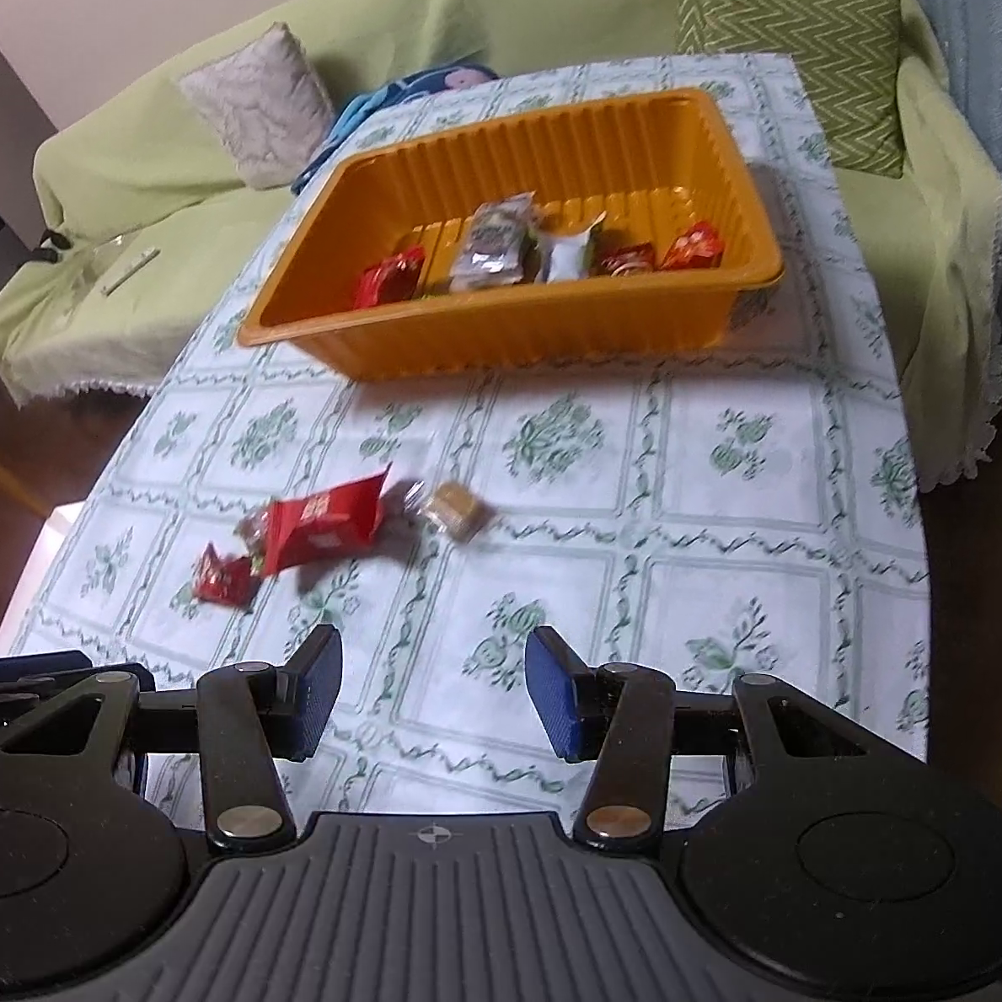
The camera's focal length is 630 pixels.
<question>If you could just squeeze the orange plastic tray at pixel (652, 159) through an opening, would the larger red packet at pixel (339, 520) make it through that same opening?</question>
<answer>yes</answer>
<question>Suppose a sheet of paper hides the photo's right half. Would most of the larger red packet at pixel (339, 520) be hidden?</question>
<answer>no</answer>
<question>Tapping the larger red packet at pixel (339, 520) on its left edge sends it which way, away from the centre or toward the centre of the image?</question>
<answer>toward the centre</answer>
